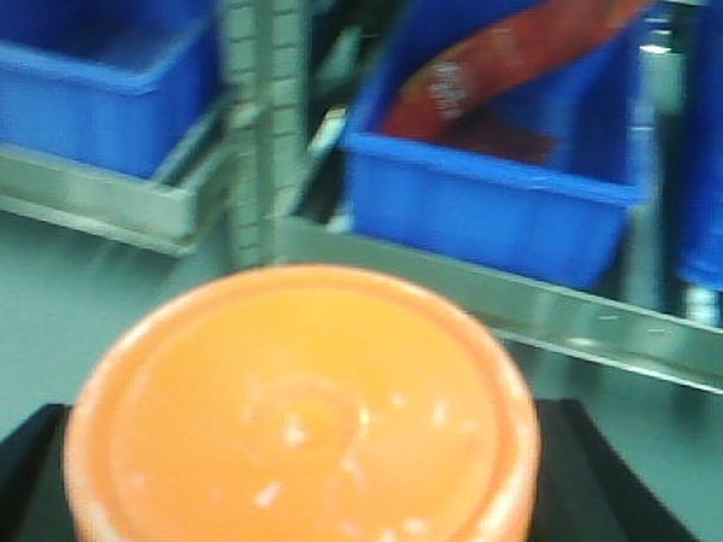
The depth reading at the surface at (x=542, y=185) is 41.3 inches.
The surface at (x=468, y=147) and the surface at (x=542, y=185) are 13.4 inches apart.
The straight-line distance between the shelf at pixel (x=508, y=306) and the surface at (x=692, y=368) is 9.8 inches.
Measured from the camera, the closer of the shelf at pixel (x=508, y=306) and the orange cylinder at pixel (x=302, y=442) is the orange cylinder.
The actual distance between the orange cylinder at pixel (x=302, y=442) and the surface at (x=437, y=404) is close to 0.6 inches.
